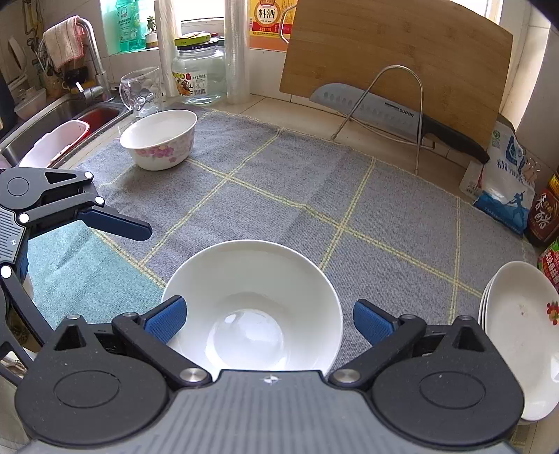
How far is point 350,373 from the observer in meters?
0.057

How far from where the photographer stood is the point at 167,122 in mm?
345

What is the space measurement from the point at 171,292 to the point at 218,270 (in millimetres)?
33

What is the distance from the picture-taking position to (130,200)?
292 millimetres

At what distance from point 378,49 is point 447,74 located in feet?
0.366

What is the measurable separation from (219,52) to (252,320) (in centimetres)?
50.0

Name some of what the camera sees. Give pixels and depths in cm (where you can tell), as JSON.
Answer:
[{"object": "knife", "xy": [377, 108], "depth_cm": 33.0}, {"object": "glass jar", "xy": [198, 75]}, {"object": "orange-labelled bottle", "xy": [267, 21], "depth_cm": 36.7}]

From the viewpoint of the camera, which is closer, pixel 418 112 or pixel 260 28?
pixel 418 112

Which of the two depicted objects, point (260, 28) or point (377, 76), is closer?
point (377, 76)

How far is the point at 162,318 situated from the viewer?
0.338ft

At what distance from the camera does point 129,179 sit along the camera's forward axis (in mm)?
318

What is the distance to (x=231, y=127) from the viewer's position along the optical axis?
0.396m

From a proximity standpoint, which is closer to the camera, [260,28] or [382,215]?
[382,215]

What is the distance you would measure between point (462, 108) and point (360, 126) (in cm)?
19.5

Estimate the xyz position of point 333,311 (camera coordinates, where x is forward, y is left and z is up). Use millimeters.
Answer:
(140, -35, -41)

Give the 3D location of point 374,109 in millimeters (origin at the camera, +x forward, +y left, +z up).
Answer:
(333, -155, 195)

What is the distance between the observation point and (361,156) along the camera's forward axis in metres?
0.361

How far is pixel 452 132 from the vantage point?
0.288 metres
